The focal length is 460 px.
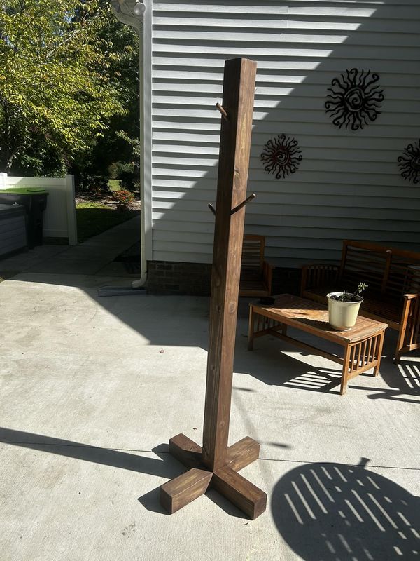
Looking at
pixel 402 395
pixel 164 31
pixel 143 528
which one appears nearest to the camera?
pixel 143 528

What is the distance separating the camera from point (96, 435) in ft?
8.97

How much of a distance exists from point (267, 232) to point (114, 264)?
2.89 m

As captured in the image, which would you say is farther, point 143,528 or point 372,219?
point 372,219

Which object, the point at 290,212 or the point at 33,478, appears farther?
the point at 290,212

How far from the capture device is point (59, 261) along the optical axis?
7.27 meters

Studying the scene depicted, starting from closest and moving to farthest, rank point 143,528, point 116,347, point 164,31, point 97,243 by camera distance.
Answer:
point 143,528 → point 116,347 → point 164,31 → point 97,243

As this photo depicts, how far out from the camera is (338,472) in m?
2.48

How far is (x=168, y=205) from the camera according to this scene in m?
5.34

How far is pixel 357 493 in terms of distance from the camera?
234 centimetres

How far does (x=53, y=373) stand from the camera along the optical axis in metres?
3.51

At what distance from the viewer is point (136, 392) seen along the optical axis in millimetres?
3266

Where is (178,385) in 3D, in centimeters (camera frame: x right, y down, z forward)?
(-24, 78, 340)

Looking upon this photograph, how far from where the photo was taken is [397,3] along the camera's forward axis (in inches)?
185

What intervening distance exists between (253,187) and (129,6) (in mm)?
2321

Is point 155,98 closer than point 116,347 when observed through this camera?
No

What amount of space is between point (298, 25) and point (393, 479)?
4.44 m

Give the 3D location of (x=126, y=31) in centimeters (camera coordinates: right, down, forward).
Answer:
(-284, -844, 1552)

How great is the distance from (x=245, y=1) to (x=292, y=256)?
2.79 metres

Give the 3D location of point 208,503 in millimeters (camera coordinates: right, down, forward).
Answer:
(-5, 1090, 2244)

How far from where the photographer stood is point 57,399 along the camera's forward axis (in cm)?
312

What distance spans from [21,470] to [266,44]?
458 cm

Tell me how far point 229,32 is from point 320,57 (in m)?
1.01
